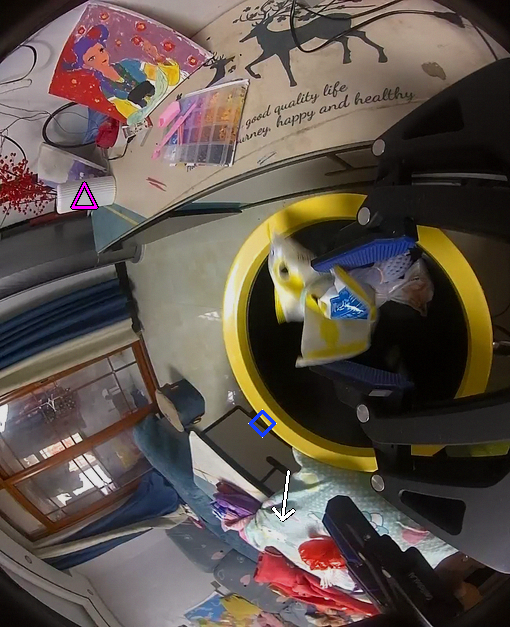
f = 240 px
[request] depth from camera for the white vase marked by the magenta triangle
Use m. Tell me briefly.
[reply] Roughly 0.501 metres.
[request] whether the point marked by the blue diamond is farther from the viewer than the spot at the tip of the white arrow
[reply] yes
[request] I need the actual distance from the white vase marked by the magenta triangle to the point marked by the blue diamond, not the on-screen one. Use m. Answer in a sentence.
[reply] I get 1.041 metres.
